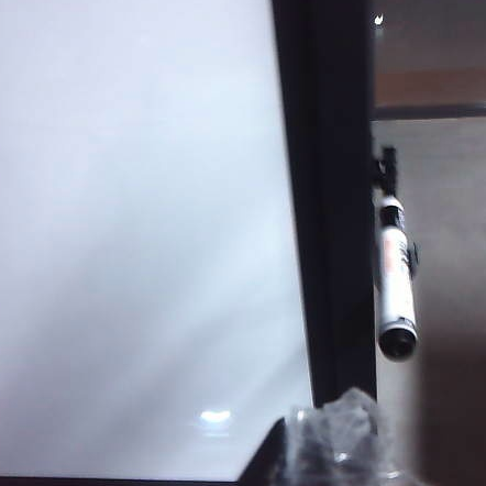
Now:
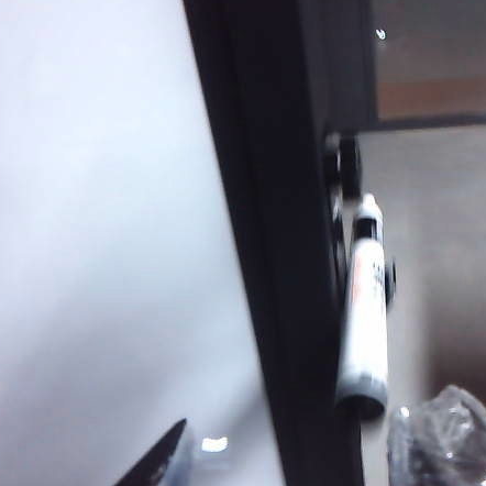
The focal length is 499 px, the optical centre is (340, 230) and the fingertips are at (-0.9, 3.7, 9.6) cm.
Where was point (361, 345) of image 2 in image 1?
[395, 300]
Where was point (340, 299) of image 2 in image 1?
[375, 270]
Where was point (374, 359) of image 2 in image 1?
[404, 311]
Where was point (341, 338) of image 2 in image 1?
[376, 298]
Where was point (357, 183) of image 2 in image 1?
[393, 182]
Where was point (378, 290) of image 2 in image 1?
[404, 265]
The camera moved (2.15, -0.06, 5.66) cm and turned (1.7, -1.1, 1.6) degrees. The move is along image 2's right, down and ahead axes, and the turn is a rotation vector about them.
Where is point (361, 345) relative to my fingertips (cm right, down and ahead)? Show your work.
Match in image 1: (395, 300)
Lens distortion: small
Corrected for the turn = (395, 300) rotated by (-1.7, 1.1, -1.6) degrees = (407, 314)
Shift in x = 407 - 361 = 46 px
Pixels from centre = 407 - 340 = 67 px
Depth = (focal length * move right - pixels from centre * move ahead) / shift = (499 * 2.15 - 67 * 5.66) / 46 = (1072.85 - 379.22) / 46 = 693.63 / 46 = 15.1 cm
Right of the camera = (x - centre x) * depth / focal length = (361 - 340) * 15.1 / 499 = 0.6 cm
Down from the camera = (y - centre y) * depth / focal length = (345 - 230) * 15.1 / 499 = 3.5 cm
From the fingertips = (right, down, depth) - fingertips = (0.6, 3.5, 15.1) - (-0.9, 3.7, 9.6) = (1.5, -0.2, 5.5) cm
Is that point where the fingertips would close? no
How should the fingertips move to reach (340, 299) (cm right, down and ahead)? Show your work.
Match in image 1: (375, 270)
Lens distortion: small
Corrected for the turn = (375, 270) rotated by (-1.7, 1.1, -1.6) degrees = (386, 284)
Shift in x = 386 - 340 = 46 px
Pixels from centre = 386 - 340 = 46 px
Depth = (focal length * move right - pixels from centre * move ahead) / shift = (499 * 2.15 - 46 * 5.66) / 46 = (1072.85 - 260.36) / 46 = 812.49 / 46 = 17.7 cm
Right of the camera = (x - centre x) * depth / focal length = (340 - 340) * 17.7 / 499 = 0.0 cm
Down from the camera = (y - centre y) * depth / focal length = (299 - 230) * 17.7 / 499 = 2.4 cm
From the fingertips = (right, down, depth) - fingertips = (0.0, 2.4, 17.7) - (-0.9, 3.7, 9.6) = (0.9, -1.3, 8.1) cm
Is that point where the fingertips would close? no
